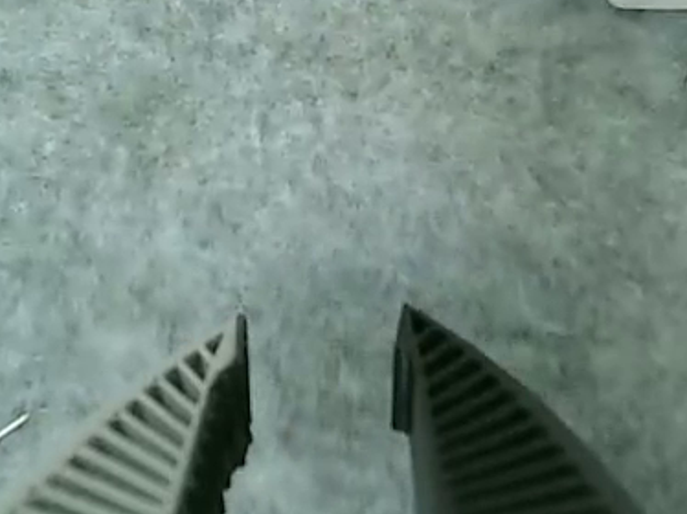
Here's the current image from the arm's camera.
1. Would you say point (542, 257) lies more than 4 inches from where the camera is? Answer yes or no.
yes
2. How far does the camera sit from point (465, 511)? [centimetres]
about 8.5 centimetres
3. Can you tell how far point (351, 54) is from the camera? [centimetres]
about 18.0 centimetres
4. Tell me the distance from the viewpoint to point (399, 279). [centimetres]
about 17.4 centimetres
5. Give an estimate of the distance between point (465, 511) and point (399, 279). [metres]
about 0.091 metres
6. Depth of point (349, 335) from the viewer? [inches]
about 6.8 inches
